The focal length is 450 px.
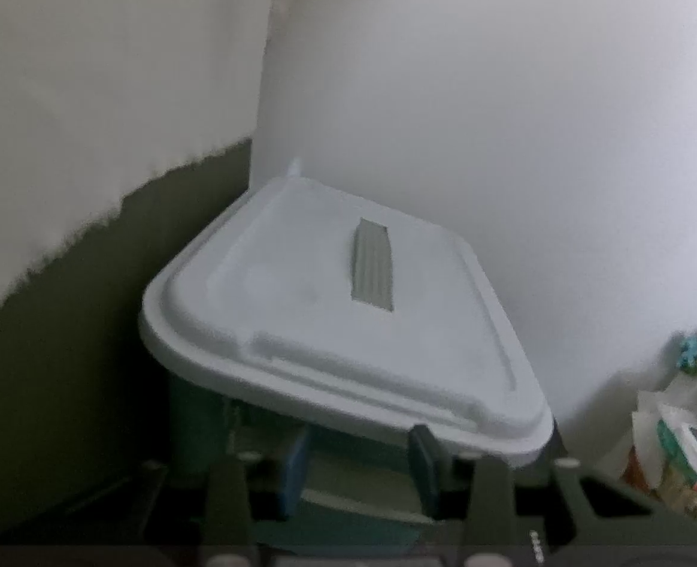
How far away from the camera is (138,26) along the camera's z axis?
0.195m

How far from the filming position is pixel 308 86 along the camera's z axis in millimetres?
622

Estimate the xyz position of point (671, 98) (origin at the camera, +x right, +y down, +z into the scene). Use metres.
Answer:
(0.549, -0.338, 0.554)

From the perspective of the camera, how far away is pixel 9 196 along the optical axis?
14.0 cm

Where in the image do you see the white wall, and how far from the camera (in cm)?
(512, 118), 60.9 cm

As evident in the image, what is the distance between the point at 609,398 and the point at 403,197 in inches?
23.57

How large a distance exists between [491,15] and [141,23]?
21.81 inches

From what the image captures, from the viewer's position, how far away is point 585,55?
0.556m

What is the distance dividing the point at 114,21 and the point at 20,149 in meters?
0.087

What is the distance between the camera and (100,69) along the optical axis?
178 millimetres

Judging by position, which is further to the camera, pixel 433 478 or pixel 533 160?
pixel 533 160

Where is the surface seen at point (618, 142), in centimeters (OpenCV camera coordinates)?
(44.0, -24.4, 59.9)

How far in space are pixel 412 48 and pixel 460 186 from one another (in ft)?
0.749

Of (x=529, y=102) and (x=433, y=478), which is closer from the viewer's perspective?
(x=433, y=478)

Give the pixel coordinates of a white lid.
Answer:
(339,316)

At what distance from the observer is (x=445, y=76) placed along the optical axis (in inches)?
23.55

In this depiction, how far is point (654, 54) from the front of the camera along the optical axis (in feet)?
1.745

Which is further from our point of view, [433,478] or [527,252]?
[527,252]

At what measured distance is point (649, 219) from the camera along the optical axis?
635mm
